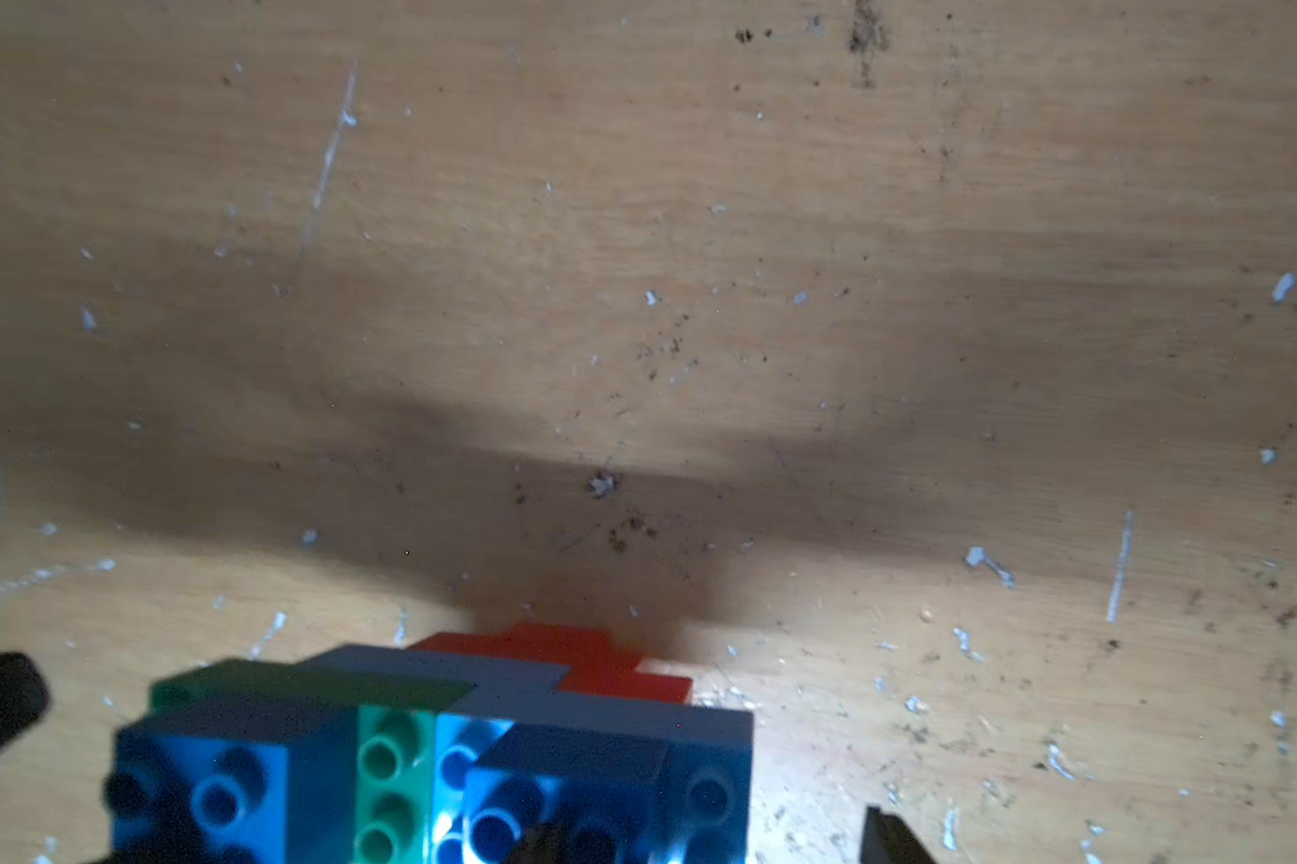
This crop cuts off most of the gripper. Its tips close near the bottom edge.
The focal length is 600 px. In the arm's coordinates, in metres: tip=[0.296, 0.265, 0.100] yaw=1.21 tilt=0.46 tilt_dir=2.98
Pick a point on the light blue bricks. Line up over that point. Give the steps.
Light blue bricks: at (703, 795)
Where the gripper would land: (704, 826)
Gap right in the picture ≈ 0.000 m
Gap up in the picture ≈ 0.004 m
Picture right, in the arm's axes = (cos(yaw), sin(yaw)) = (cos(1.21), sin(1.21)) = (0.353, 0.936)
Picture up, in the arm's axes = (-sin(yaw), cos(yaw)) = (-0.936, 0.353)
Move = gap right * picture right + gap up * picture up = 0.000 * (0.353, 0.936) + 0.004 * (-0.936, 0.353) = (-0.004, 0.001) m
Goal = tip + move = (0.296, 0.265) + (-0.004, 0.001) = (0.292, 0.266) m
Length of the move = sqrt((-0.004)^2 + 0.001^2) = 0.004 m
Lined up before moving (within 0.02 m)? 0.004 < 0.02, so yes
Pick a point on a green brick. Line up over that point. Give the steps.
Green brick: at (392, 788)
Where the gripper would land: (704, 826)
Gap right in the picture ≈ -0.060 m
Gap up in the picture ≈ 0.002 m
Picture right, in the arm's axes = (cos(yaw), sin(yaw)) = (cos(1.21), sin(1.21)) = (0.353, 0.936)
Picture up, in the arm's axes = (-sin(yaw), cos(yaw)) = (-0.936, 0.353)
Move = gap right * picture right + gap up * picture up = -0.060 * (0.353, 0.936) + 0.002 * (-0.936, 0.353) = (-0.023, -0.055) m
Goal = tip + move = (0.296, 0.265) + (-0.023, -0.055) = (0.273, 0.210) m
Length of the move = sqrt((-0.023)^2 + (-0.055)^2) = 0.060 m
Lined up before moving (within 0.02 m)? 0.060 >= 0.02, so no
